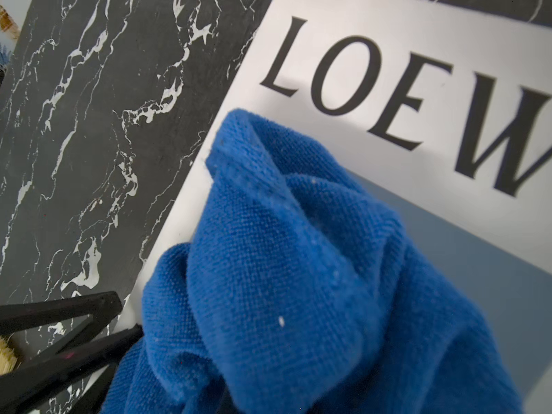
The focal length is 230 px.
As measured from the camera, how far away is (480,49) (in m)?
0.10

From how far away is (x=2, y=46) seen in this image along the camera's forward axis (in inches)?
11.09

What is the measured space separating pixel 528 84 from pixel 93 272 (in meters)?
0.27

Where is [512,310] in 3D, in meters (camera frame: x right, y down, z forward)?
(0.082, 0.033, 0.082)

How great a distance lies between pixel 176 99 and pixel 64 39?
0.518 feet

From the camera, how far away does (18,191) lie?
0.22 meters

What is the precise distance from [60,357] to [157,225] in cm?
8.8

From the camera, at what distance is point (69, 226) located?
7.58 inches

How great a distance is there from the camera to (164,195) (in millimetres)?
163

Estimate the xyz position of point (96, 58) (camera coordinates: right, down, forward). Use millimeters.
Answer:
(-156, -120, 198)

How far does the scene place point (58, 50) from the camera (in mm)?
217

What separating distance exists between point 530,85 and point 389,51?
5.3cm

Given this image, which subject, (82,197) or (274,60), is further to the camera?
(82,197)

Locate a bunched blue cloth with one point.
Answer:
(288, 269)

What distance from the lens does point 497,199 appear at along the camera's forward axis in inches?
3.43

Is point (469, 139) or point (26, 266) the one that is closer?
point (469, 139)

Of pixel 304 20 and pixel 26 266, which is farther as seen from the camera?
pixel 26 266

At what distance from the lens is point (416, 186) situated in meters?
0.10
